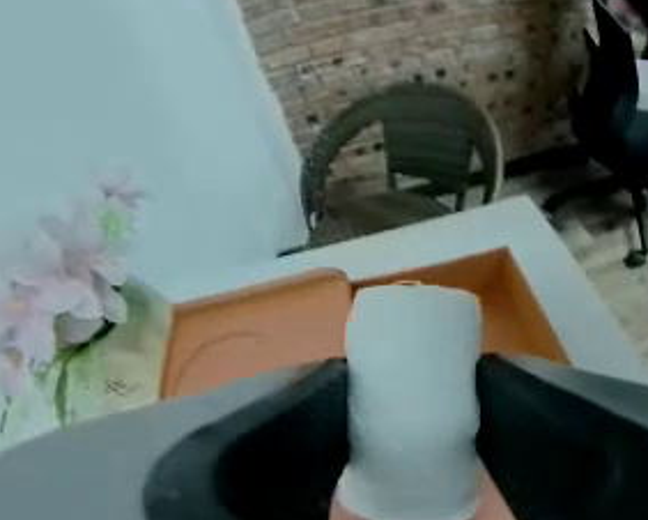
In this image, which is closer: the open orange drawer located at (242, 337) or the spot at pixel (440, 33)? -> The open orange drawer located at (242, 337).
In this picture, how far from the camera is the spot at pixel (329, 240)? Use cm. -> 96.0 cm.
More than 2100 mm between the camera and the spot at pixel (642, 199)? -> No.
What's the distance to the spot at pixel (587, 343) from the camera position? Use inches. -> 9.1 in.
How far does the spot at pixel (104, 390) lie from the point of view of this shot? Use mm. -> 263 mm.
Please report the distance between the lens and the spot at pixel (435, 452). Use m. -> 0.089 m.
